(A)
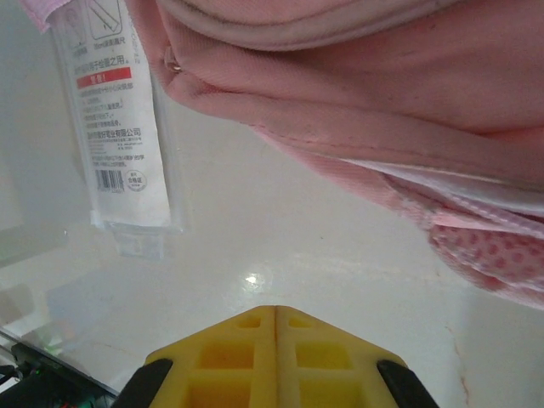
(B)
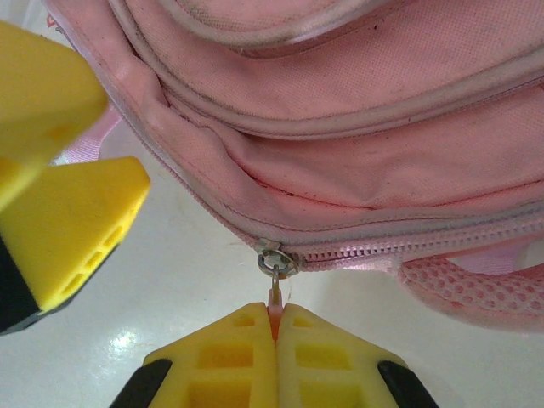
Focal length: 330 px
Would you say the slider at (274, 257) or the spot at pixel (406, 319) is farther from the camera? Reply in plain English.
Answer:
The spot at pixel (406, 319) is more distant.
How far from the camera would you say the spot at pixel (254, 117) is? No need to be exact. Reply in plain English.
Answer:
Roughly 136 millimeters.
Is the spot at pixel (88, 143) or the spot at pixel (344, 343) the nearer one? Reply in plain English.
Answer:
The spot at pixel (344, 343), I think.
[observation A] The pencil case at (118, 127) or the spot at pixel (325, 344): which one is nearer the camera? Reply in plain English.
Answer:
Looks like the spot at pixel (325, 344).
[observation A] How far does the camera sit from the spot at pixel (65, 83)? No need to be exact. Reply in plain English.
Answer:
233 millimeters, roughly.
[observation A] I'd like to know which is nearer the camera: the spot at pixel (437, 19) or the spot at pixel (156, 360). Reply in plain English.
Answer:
The spot at pixel (156, 360) is nearer the lens.
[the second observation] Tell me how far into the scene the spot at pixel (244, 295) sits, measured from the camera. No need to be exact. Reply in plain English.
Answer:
Roughly 189 millimeters from the viewpoint.
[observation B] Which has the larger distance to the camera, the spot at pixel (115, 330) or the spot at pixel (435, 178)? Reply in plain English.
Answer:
The spot at pixel (115, 330) is the farther one.
